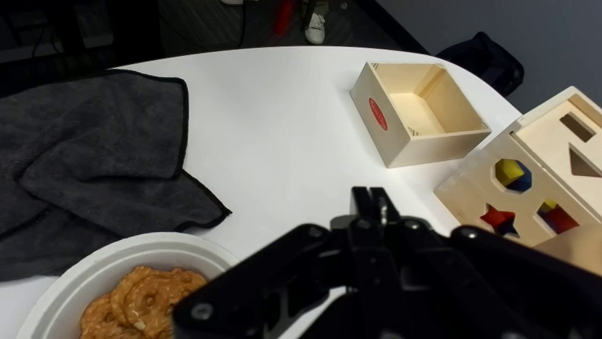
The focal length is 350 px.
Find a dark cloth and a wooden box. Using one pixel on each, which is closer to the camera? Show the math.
Dark cloth: pixel (97, 185), depth ≈ 31.8 cm
Wooden box: pixel (427, 127), depth ≈ 50.3 cm
Depths: 31.8 < 50.3
Closer: dark cloth
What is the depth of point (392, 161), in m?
0.428
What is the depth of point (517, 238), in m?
0.372
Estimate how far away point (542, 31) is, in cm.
136.9
